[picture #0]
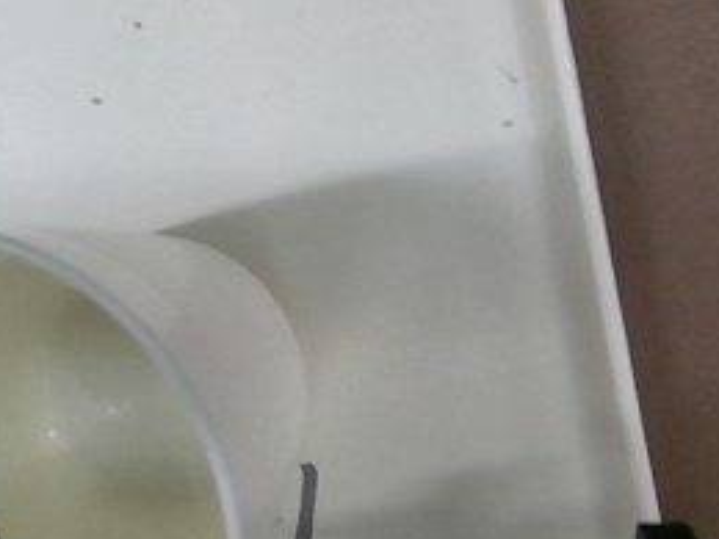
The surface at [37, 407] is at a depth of 0.21 m.
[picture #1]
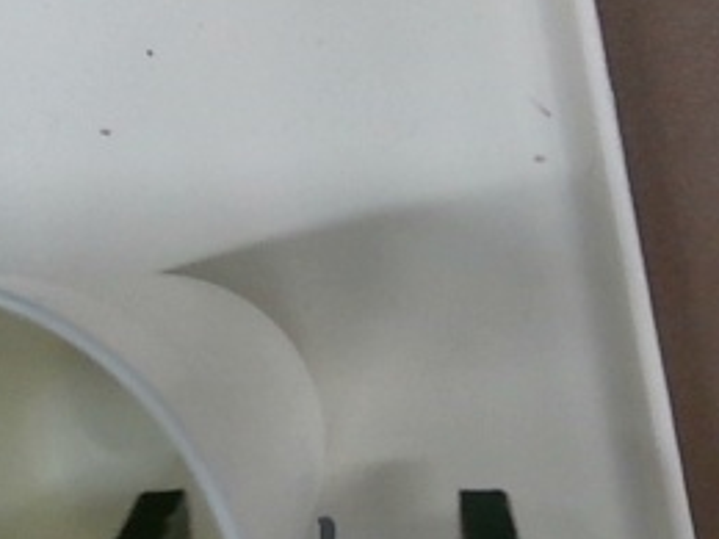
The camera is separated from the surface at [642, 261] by 0.18 m.
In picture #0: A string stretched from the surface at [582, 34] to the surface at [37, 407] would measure 0.13 m.
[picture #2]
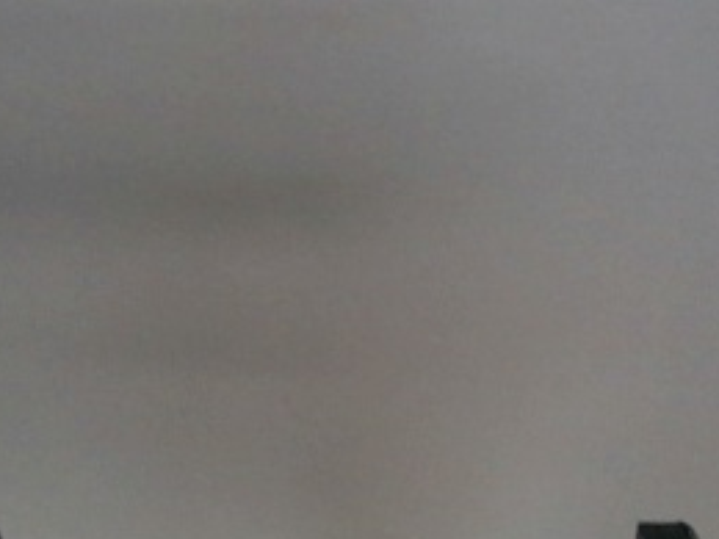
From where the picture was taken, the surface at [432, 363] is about 0.69 m away.
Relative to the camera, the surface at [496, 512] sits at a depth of 0.72 m.
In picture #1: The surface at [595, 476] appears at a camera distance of 0.19 m.
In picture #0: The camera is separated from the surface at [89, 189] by 0.21 m.
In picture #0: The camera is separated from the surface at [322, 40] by 0.20 m.
